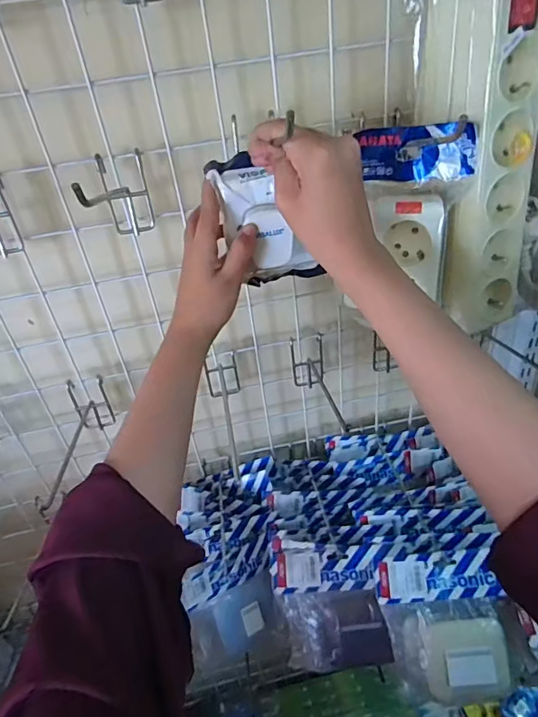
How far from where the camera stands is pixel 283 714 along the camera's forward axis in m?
1.079

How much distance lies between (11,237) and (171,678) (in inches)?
15.90

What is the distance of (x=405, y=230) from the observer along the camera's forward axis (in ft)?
1.296

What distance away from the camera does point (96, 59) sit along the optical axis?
1.335ft

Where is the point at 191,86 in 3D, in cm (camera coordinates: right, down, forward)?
(-7.1, -25.0, 43.5)

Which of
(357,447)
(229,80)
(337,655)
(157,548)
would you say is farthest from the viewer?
(357,447)

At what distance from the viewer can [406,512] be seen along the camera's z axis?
21.95 inches

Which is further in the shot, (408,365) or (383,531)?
(383,531)

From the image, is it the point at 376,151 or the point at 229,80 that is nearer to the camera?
the point at 376,151

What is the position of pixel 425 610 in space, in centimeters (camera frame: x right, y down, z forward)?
(16.1, 25.9, 48.1)

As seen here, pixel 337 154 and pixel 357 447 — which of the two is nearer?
pixel 337 154

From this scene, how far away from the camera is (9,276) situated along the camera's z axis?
1.670 feet

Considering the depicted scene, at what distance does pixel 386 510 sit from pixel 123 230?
0.430m

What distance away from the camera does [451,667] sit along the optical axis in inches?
18.50

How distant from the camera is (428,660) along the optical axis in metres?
0.475

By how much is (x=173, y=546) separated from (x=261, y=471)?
1.233ft

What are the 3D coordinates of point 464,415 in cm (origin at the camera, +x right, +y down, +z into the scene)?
(12.4, 3.6, 29.7)

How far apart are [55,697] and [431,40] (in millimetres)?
489

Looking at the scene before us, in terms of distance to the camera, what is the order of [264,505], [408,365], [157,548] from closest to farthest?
[157,548] → [408,365] → [264,505]

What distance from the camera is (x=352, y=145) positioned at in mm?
305

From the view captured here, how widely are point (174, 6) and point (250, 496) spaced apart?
0.561 m

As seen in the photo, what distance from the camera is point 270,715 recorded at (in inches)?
42.53

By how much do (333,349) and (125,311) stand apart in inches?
10.56
